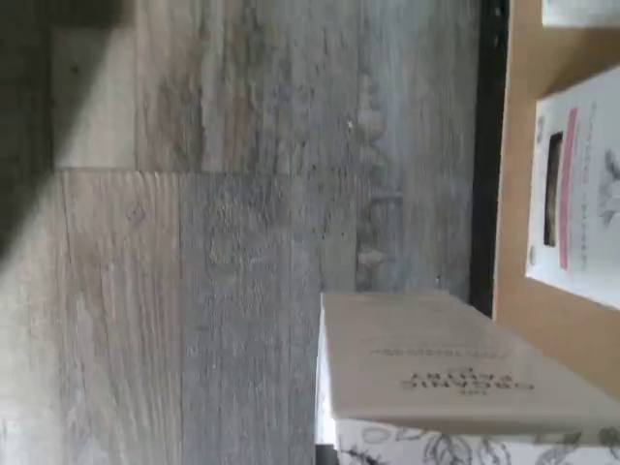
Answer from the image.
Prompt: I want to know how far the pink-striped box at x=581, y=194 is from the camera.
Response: 32.8cm

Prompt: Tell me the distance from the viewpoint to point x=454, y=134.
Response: 47.2cm

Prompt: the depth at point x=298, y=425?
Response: 48.7cm

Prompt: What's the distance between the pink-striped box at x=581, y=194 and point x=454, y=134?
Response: 16.1cm

